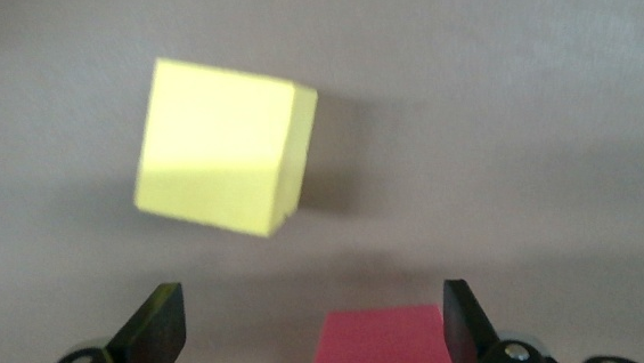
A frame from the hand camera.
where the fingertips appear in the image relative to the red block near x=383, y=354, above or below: above
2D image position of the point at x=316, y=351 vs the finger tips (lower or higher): lower
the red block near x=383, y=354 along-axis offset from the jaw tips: 14 millimetres
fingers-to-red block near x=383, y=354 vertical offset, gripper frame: 36 millimetres down
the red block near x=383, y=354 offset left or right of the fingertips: 27 millimetres right
